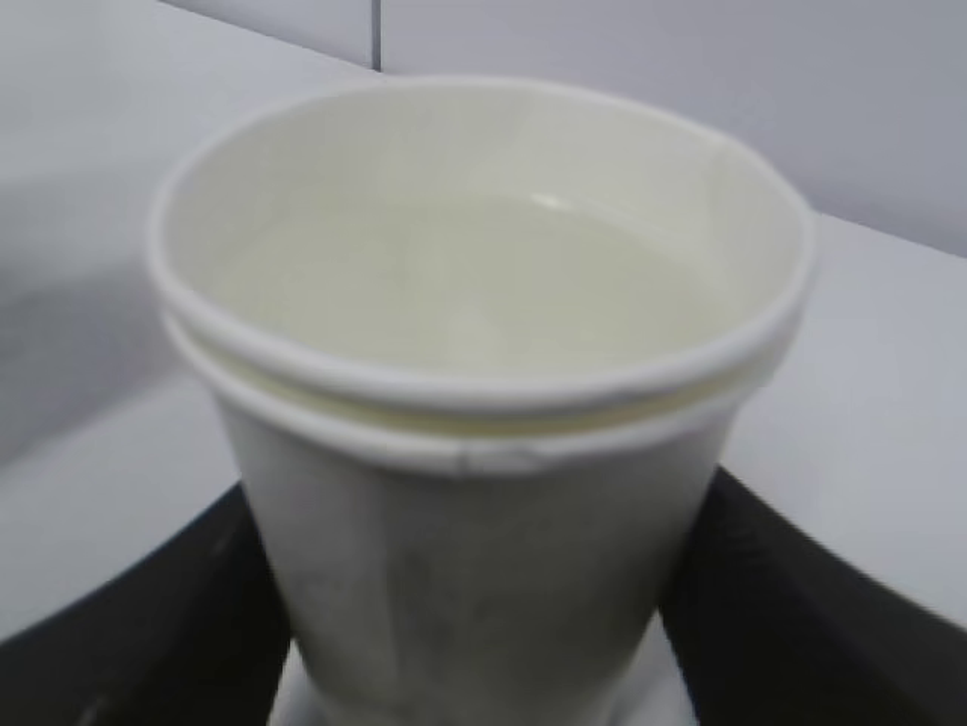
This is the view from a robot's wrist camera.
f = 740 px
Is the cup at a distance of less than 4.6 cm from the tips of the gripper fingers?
no

